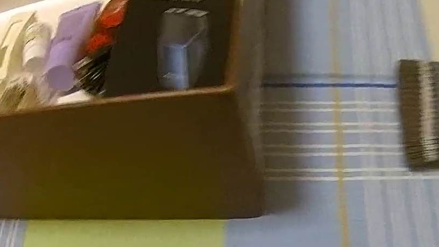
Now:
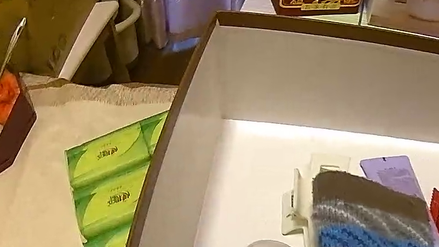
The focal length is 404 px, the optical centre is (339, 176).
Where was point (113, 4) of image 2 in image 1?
out of view
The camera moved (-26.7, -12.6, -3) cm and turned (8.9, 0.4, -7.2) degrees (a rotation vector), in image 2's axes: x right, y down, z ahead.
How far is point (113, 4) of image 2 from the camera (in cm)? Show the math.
Match in image 1: out of view, so can't triangulate
Depth ≈ 97.7 cm
